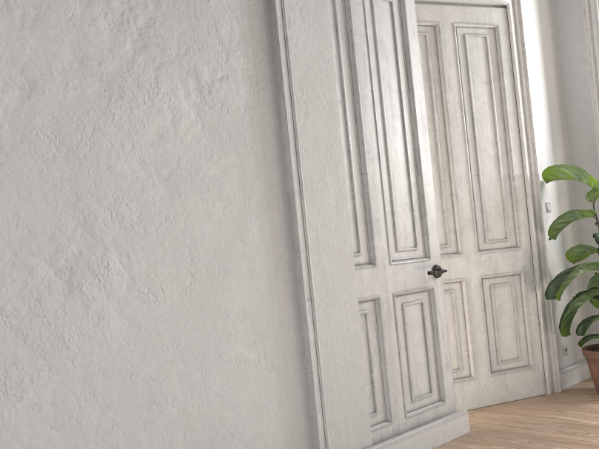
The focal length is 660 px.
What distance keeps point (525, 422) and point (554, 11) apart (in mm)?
3245

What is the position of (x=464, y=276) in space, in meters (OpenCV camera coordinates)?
(1.13, 0.36, 4.46)

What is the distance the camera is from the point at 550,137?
4.99 m

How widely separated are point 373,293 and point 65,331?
1673 mm

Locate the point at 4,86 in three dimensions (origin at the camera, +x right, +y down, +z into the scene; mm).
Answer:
(-1019, -478, 2344)

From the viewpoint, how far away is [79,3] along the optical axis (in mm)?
2562

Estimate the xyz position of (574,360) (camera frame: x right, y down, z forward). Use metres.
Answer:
(2.10, 1.04, 4.89)

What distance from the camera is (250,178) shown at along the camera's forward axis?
301 cm

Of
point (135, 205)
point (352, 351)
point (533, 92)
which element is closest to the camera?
point (135, 205)

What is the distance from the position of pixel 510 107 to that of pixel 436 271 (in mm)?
1619

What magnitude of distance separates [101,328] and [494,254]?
2.97 meters

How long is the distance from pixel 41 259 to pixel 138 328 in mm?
453

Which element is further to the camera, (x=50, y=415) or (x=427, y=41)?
(x=427, y=41)

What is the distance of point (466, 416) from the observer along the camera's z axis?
12.7ft

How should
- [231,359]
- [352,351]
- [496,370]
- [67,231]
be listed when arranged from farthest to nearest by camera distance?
[496,370] > [352,351] > [231,359] > [67,231]

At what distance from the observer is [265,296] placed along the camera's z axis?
2994 millimetres

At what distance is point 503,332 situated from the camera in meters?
4.54

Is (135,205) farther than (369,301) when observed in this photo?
No

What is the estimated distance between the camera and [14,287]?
2282mm

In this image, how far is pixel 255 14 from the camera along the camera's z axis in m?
3.14

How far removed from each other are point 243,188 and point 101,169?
67 centimetres

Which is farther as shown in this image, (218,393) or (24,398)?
(218,393)

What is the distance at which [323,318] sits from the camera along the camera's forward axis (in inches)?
127
